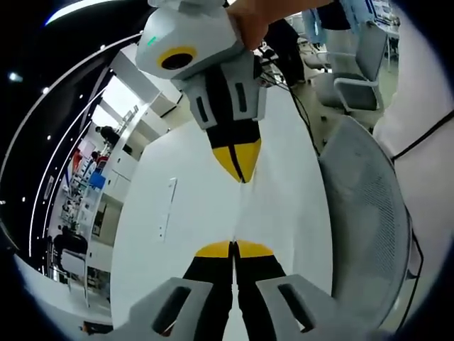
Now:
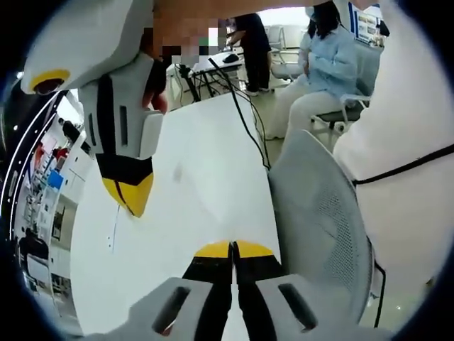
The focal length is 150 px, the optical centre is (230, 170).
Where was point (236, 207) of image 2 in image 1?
[291, 191]
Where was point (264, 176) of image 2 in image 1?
[316, 161]
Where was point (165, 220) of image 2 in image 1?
[222, 207]
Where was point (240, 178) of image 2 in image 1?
[294, 165]
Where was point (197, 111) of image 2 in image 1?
hidden
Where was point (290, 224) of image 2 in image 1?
[340, 205]
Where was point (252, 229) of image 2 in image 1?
[306, 211]
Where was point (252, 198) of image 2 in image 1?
[306, 182]
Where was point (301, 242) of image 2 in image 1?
[349, 222]
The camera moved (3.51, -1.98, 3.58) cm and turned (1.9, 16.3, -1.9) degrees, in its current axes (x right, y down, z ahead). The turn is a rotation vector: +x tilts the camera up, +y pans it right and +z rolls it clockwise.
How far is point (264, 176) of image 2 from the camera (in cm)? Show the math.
In image 1: (316, 161)
Lens distortion: too large to triangulate
Depth by eye ~ 39.4 cm
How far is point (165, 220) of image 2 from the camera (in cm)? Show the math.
In image 1: (222, 207)
Lens distortion: too large to triangulate
Depth by eye ~ 39.4 cm
